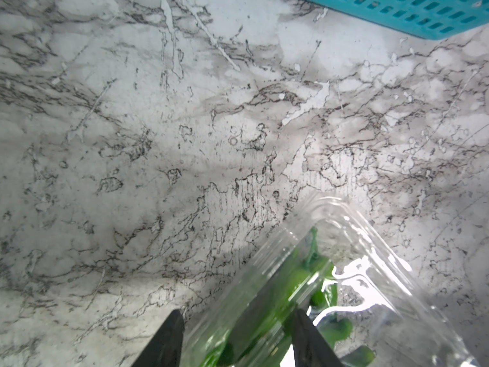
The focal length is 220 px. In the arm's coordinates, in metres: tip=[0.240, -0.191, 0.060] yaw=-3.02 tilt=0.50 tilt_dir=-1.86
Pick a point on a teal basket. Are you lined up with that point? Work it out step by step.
Teal basket: pixel (429, 19)
Going straight down, the gripper lands at: (215, 275)
Gap right in the picture ≈ 0.147 m
Gap up in the picture ≈ 0.164 m
Picture right, in the arm's axes = (cos(yaw), sin(yaw)) = (cos(-3.02), sin(-3.02)) = (-0.993, -0.121)
Picture up, in the arm's axes = (-sin(yaw), cos(yaw)) = (0.121, -0.993)
Move = gap right · picture right + gap up · picture up = 0.147 · (-0.993, -0.121) + 0.164 · (0.121, -0.993) = (-0.126, -0.181) m
Goal = tip + move = (0.240, -0.191) + (-0.126, -0.181) = (0.114, -0.372) m
Length of the move = √((-0.126)² + (-0.181)²) = 0.221 m
Lined up (within 0.02 m)? 0.221 ≥ 0.02, so no
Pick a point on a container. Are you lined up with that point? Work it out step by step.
Container: pixel (334, 264)
Going straight down, the gripper lands at: (215, 275)
Gap right in the picture ≈ 0.090 m
Gap up in the picture ≈ 0.001 m
Picture right, in the arm's axes = (cos(yaw), sin(yaw)) = (cos(-3.02), sin(-3.02)) = (-0.993, -0.121)
Picture up, in the arm's axes = (-sin(yaw), cos(yaw)) = (0.121, -0.993)
Move = gap right · picture right + gap up · picture up = 0.090 · (-0.993, -0.121) + 0.001 · (0.121, -0.993) = (-0.089, -0.012) m
Goal = tip + move = (0.240, -0.191) + (-0.089, -0.012) = (0.151, -0.203) m
Length of the move = √((-0.089)² + (-0.012)²) = 0.090 m
Lined up (within 0.02 m)? 0.090 ≥ 0.02, so no
